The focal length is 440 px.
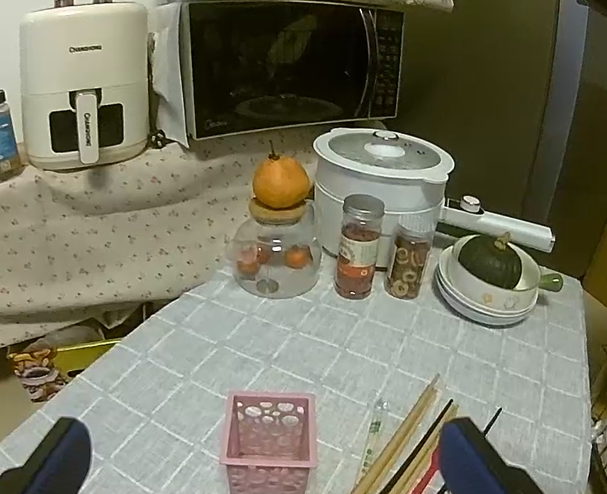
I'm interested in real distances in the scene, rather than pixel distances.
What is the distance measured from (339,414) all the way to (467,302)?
0.862 ft

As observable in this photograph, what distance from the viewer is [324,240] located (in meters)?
0.73

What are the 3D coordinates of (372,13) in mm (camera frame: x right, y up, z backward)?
(141, 453, -752)

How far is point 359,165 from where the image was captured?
0.64 m

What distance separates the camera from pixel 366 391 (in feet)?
1.63

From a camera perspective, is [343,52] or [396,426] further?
[343,52]

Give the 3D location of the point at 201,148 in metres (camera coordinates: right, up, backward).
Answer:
(-0.181, 0.182, -0.764)

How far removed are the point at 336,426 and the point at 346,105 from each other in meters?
0.61

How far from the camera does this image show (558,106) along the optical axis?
0.73 m

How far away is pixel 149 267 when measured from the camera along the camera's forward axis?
30.68 inches

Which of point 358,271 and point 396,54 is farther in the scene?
point 396,54

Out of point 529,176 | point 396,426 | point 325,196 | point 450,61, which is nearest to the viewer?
point 396,426

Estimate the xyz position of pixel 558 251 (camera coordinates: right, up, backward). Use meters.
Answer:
(0.633, 0.009, -0.948)

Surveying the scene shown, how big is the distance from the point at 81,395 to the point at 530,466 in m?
0.54

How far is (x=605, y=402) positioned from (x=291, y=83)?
83.2 cm

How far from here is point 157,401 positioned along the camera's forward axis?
458 mm

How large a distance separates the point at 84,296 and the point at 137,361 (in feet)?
0.92

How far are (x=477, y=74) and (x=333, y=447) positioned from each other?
2.757ft

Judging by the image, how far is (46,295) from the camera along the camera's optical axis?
2.233ft

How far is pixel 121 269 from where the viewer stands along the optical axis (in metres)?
0.76

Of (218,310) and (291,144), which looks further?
(291,144)

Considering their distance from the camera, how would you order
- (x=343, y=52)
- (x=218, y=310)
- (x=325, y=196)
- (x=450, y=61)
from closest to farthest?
(x=218, y=310) < (x=325, y=196) < (x=343, y=52) < (x=450, y=61)

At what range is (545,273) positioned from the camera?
74.9 centimetres
